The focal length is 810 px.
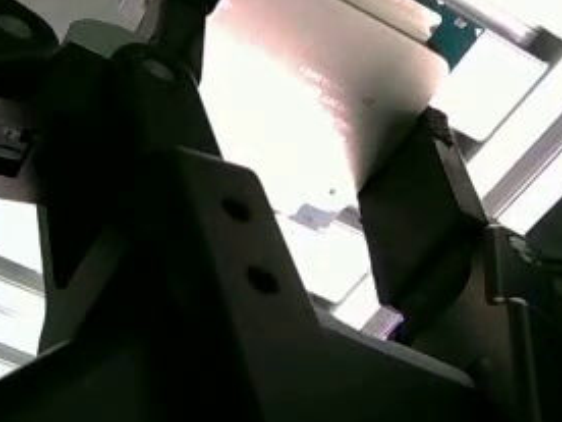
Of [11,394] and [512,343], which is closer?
[11,394]

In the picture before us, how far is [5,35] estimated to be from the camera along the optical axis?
107 mm

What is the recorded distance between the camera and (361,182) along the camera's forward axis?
161 millimetres

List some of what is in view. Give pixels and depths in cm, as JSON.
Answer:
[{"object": "cpu", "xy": [324, 51], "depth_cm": 14.5}]

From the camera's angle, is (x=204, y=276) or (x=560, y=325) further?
(x=560, y=325)

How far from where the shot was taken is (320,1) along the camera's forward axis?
0.14 metres

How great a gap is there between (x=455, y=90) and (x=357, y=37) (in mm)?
104

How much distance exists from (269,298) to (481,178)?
193 millimetres

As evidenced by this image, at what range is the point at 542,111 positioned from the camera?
24.8 centimetres

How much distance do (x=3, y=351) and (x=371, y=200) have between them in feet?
0.66

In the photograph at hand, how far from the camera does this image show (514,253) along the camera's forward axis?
0.13 m

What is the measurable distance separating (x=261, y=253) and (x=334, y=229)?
18.7 centimetres

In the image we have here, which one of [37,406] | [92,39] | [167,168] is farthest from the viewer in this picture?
[92,39]

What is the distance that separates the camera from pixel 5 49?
0.10m

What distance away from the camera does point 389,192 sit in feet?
0.51

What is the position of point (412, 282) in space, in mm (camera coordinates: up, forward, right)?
(-11, 136, 21)

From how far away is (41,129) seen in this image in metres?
0.11

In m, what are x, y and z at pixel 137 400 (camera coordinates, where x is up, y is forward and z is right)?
(-0.017, 0.074, -0.013)
